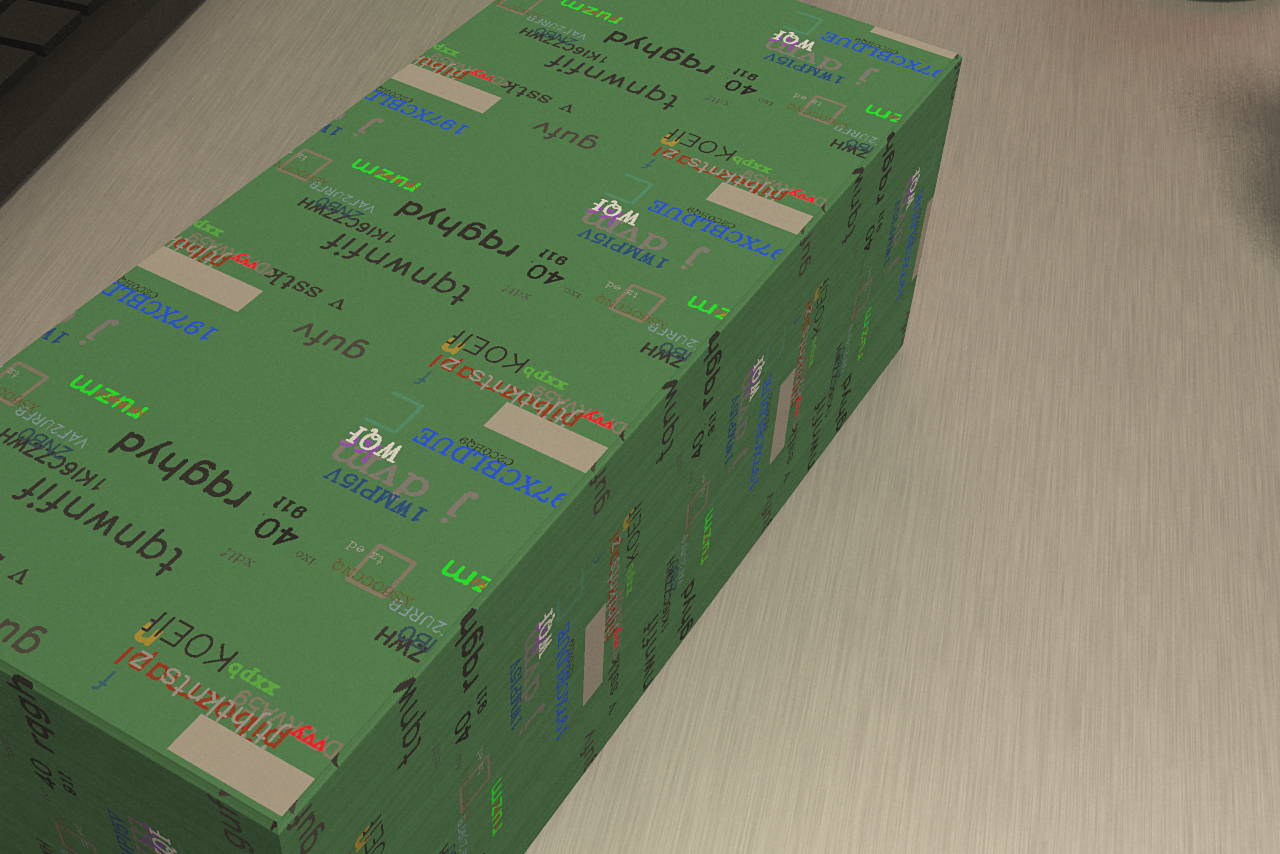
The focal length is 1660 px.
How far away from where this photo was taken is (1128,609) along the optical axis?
0.955 ft

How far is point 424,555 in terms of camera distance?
20.1 cm

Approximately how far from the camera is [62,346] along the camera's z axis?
0.23m

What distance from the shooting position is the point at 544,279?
240 millimetres

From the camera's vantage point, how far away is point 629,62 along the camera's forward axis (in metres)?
0.28

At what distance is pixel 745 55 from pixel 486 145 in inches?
2.06

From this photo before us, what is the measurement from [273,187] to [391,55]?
0.17 meters

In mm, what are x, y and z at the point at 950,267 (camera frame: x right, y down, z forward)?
(67, -35, 359)

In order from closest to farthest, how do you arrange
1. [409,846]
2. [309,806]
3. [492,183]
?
[309,806] < [409,846] < [492,183]

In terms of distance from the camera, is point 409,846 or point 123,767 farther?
point 409,846

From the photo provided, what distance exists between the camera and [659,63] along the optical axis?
28.4 centimetres

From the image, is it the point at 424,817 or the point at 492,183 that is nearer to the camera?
the point at 424,817

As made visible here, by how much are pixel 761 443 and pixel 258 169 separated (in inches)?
6.15

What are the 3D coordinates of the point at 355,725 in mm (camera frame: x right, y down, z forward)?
(-31, 33, 183)

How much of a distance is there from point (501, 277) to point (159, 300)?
0.05m

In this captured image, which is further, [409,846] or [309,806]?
[409,846]

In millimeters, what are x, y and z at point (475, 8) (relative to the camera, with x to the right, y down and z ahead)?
(-42, -108, 427)

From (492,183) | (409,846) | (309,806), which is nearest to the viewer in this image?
(309,806)

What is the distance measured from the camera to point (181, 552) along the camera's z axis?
20.0cm

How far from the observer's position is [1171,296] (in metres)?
0.35

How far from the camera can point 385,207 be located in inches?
9.89

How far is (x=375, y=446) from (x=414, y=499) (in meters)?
0.01
